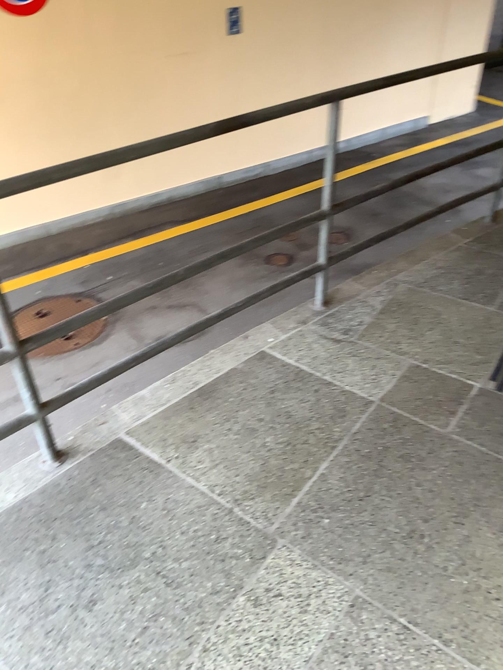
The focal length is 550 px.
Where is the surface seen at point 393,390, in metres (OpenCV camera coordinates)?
(0.54, 0.24, 2.10)

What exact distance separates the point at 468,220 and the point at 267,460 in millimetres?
1951

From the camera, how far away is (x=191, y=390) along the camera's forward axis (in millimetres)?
2139

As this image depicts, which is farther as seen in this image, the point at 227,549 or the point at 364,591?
the point at 227,549

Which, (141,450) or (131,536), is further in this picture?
(141,450)

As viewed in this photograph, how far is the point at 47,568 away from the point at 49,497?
0.24 m

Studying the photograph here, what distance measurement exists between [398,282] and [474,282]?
359 mm

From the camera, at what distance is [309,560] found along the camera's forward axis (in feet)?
5.07

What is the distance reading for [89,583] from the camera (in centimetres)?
150

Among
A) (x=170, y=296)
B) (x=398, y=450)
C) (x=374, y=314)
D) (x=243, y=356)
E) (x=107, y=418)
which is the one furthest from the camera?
(x=170, y=296)

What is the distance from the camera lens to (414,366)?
2.21m

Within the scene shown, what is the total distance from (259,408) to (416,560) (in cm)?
75

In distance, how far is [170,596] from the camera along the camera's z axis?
4.82 ft

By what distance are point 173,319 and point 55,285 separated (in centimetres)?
103

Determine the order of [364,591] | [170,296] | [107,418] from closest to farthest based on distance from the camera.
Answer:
[364,591] → [107,418] → [170,296]

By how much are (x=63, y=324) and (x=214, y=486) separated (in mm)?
688

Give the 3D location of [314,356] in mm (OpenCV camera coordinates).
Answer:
(262, 115, 2273)

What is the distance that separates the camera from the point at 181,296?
430cm

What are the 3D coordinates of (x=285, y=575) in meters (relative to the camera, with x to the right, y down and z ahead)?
(0.10, 0.68, 1.51)

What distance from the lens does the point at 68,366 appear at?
11.8ft

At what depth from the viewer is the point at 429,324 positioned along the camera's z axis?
7.97 ft

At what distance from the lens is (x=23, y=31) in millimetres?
4273

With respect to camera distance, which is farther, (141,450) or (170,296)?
(170,296)
